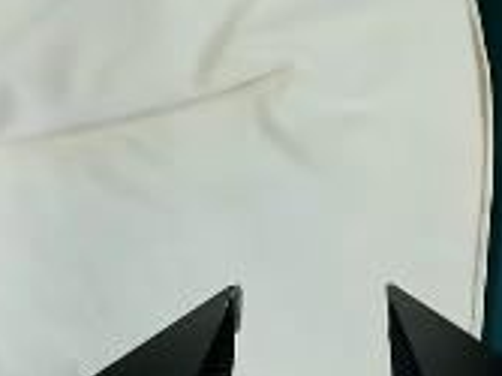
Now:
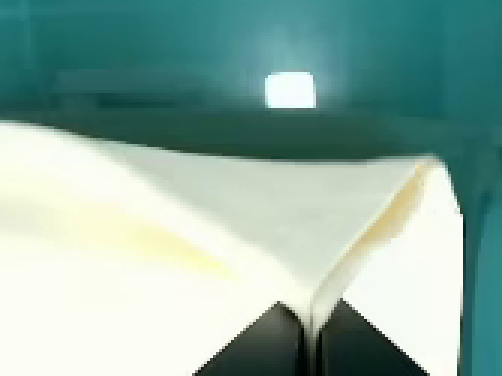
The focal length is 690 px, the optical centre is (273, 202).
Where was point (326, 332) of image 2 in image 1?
on the gripper
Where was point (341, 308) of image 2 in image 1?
on the gripper
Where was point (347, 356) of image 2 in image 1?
on the gripper
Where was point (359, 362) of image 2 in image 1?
on the gripper
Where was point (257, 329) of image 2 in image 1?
on the gripper
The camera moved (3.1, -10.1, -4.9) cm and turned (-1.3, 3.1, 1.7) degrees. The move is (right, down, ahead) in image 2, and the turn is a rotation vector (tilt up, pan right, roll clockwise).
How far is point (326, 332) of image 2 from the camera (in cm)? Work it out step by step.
Same point in image 1: it moves with the camera, so can't triangulate
Depth ≈ 14.2 cm
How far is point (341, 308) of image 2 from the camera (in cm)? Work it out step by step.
Same point in image 1: it moves with the camera, so can't triangulate
Depth ≈ 15.2 cm
